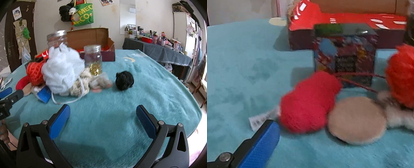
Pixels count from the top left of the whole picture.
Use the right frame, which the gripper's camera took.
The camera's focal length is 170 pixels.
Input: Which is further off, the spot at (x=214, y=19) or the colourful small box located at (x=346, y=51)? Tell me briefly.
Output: The farther one is the spot at (x=214, y=19).
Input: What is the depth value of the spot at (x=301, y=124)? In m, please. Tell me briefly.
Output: Close to 0.138 m.
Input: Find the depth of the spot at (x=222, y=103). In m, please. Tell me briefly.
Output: About 0.190 m from the camera.
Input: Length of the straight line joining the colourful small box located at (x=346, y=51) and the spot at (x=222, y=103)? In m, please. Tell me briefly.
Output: Roughly 0.157 m in a straight line.
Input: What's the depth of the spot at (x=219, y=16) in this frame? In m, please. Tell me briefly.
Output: 1.413 m from the camera.
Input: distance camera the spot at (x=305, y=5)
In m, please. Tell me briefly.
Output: Roughly 0.419 m from the viewpoint.
